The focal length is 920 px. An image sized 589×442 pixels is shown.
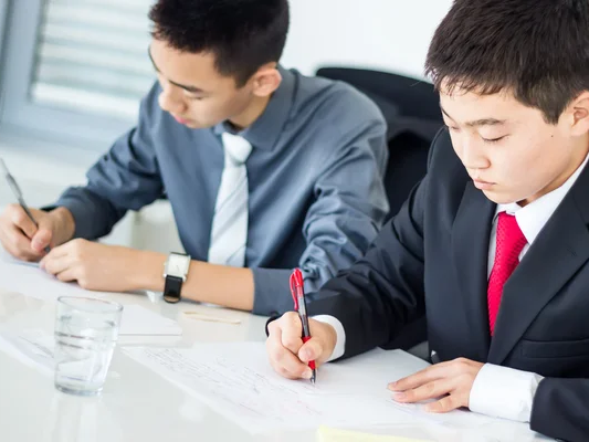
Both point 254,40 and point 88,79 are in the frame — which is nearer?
point 254,40

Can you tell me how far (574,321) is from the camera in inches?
51.9

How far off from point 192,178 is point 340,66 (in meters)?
0.56

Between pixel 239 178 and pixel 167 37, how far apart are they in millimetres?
368

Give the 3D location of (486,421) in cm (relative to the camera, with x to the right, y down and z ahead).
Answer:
(25, 27, 121)

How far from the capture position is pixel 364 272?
1.58 m

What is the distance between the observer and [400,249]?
1589 mm

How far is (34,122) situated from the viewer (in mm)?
3421

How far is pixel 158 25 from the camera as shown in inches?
71.2

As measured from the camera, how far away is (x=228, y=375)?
122 centimetres

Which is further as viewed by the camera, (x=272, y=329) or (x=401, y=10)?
(x=401, y=10)

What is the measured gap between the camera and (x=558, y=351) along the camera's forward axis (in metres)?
1.34

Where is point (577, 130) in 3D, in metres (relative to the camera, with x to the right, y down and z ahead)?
(0.41, -0.13, 1.33)

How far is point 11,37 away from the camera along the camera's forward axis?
11.0 ft

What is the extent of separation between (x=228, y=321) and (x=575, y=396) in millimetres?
590

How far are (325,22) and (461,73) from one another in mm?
1659

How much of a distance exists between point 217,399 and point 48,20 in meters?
2.57

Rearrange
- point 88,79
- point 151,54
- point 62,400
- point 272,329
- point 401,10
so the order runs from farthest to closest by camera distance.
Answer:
1. point 88,79
2. point 401,10
3. point 151,54
4. point 272,329
5. point 62,400

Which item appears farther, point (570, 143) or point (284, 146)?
point (284, 146)

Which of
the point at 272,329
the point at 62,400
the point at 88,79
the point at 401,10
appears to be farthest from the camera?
the point at 88,79

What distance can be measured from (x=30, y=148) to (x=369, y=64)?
1237 millimetres

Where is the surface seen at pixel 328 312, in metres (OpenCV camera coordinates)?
(0.05, 0.14, 1.46)

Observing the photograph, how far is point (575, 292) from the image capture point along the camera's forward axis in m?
1.31
